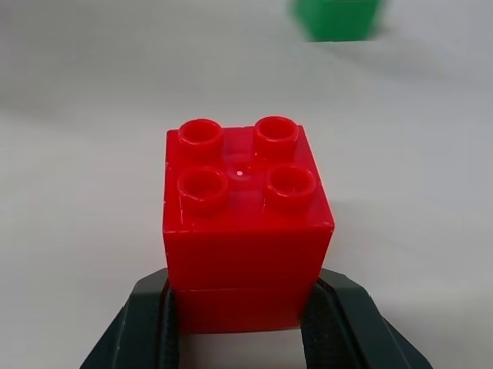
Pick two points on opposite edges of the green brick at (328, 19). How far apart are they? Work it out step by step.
Actual span ≈ 3.6 cm
Edges: (298, 19), (375, 19)
Span in the image = 375 − 298 = 77 px
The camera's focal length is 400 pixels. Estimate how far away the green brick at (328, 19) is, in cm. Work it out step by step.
Depth = focal length × actual span ÷ span in the image = 400 × 3.6 ÷ 77 = 18.7 cm
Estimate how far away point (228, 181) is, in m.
0.079
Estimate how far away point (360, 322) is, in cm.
6.7
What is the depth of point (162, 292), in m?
0.078
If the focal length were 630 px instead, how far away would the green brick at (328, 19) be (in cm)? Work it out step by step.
Depth = focal length × actual span ÷ span in the image = 630 × 3.6 ÷ 77 = 29.5 cm
